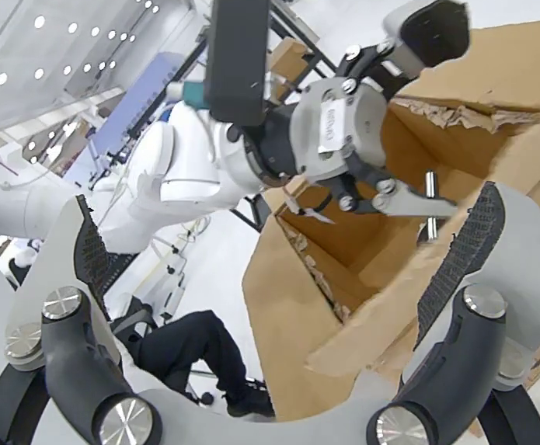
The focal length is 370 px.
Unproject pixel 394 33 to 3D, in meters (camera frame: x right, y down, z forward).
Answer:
(0.082, -0.128, 0.242)

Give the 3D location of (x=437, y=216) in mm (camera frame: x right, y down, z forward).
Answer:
(123, -3, 282)

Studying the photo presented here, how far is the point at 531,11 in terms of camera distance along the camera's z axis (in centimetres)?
159.8

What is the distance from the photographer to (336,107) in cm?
26.8

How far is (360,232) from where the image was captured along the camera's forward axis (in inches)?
22.86

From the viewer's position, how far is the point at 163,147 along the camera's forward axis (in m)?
0.344

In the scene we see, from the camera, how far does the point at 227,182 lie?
1.103 feet

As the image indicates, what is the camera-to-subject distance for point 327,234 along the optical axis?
1.889ft

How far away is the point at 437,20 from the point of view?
0.229 meters

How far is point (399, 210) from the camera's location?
270 millimetres

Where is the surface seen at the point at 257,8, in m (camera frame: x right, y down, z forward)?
(-0.010, -0.120, 0.199)

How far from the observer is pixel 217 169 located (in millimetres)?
335
